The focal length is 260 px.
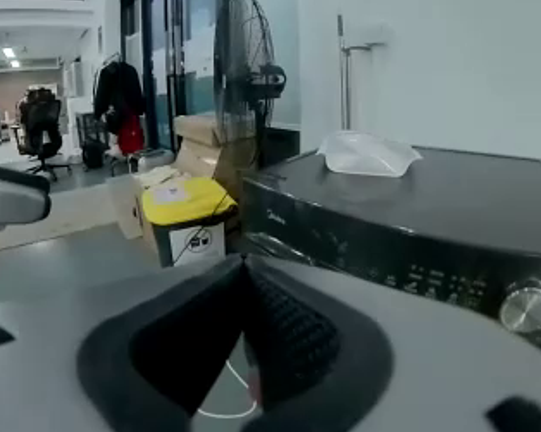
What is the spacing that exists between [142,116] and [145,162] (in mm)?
1759

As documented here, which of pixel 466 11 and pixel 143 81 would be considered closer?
pixel 466 11

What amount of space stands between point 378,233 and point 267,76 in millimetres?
898

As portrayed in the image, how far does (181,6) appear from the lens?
1.931m

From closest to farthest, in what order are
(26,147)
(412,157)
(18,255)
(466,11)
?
1. (412,157)
2. (466,11)
3. (18,255)
4. (26,147)

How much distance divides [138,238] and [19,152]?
7.979ft

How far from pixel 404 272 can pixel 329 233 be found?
0.391ft

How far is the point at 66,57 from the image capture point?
14.726ft

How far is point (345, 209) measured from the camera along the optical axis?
15.41 inches

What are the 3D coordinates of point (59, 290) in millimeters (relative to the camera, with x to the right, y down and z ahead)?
(-1149, 501, 1255)

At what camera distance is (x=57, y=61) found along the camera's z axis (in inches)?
183.95

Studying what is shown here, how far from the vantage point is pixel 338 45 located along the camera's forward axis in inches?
36.76

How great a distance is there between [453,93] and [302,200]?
795 millimetres

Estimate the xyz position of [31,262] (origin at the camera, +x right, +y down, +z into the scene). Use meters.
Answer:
(-1.545, 0.433, 1.399)

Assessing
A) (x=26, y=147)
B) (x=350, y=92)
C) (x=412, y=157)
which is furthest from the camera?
(x=26, y=147)

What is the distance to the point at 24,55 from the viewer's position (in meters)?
3.905

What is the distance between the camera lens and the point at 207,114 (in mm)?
1821

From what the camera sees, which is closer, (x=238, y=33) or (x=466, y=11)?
(x=466, y=11)

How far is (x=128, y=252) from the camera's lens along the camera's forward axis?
5.427 feet

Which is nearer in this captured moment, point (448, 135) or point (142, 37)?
point (448, 135)

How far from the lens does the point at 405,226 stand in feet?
1.096

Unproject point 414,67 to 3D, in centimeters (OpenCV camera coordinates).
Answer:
(56.3, -51.5, 81.3)

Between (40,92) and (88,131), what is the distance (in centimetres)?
135.2
